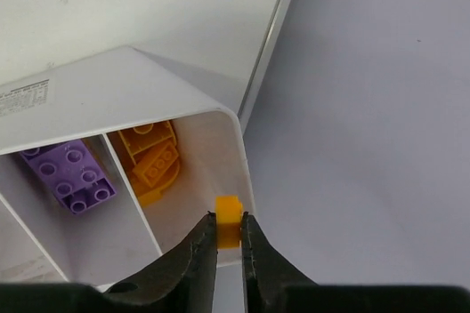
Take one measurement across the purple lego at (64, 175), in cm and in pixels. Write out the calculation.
Physical span ≈ 3.1 cm
Opposite edges: (48, 187), (93, 156)
Span in the image = √((93 − 48)² + (187 − 156)²) = 55 px
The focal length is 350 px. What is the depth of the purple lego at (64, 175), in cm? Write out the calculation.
Depth = focal length × physical span / span in the image = 350 × 3.1 / 55 = 19.7 cm
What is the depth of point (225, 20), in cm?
25.8
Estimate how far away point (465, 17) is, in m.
0.200
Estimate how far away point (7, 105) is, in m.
0.178
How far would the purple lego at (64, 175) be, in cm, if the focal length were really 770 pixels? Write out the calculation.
Depth = focal length × physical span / span in the image = 770 × 3.1 / 55 = 43.4 cm
